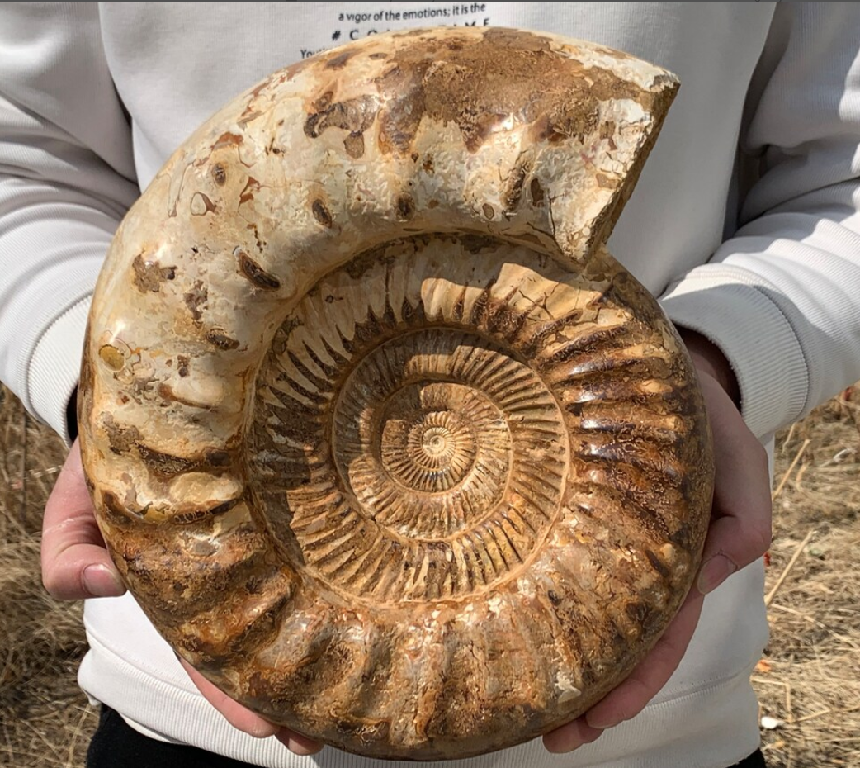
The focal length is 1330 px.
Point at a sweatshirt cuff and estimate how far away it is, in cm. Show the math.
Location: (745, 339)
Edges: (697, 269), (797, 417)
Size in the image = √((797 - 697)² + (417 - 269)²) = 179 px
Actual size ≈ 8.3 cm
Depth = focal length × actual size / size in the image = 1330 × 8.3 / 179 = 61.7 cm
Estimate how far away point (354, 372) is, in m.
0.547
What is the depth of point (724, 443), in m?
0.576
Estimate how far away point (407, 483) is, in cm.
55.4
